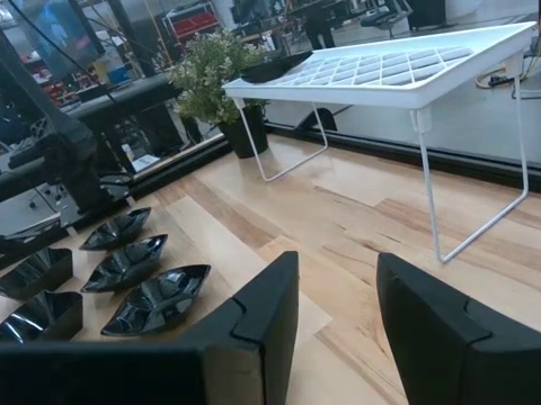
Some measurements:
Input: What distance is the surface at x=433, y=258 from the camera at? Reply in plain English.
Output: Close to 304 millimeters.
Input: How do the surface at x=356, y=371 and the surface at x=420, y=244 compare, which is closer to the camera? Reply in plain English.
Output: It looks like the surface at x=356, y=371 is nearer.
Input: So how far is the surface at x=433, y=258 from the surface at x=413, y=362? Reply in plain English.
Output: That's roughly 252 millimeters.
Input: How far is the surface at x=508, y=227 to the surface at x=159, y=33? Reply in plain English.
Output: About 3664 millimeters.
Input: What's the camera depth reading for the surface at x=413, y=362? Reply in plain English.
Output: Somewhere near 78 millimeters.
Input: Depth estimate for the surface at x=280, y=192, please. Reply in plain English.
Output: That's 520 millimeters.
Input: closer one? the surface at x=159, y=33 / the surface at x=508, y=227
Reply in plain English.
Output: The surface at x=508, y=227 is the nearer one.
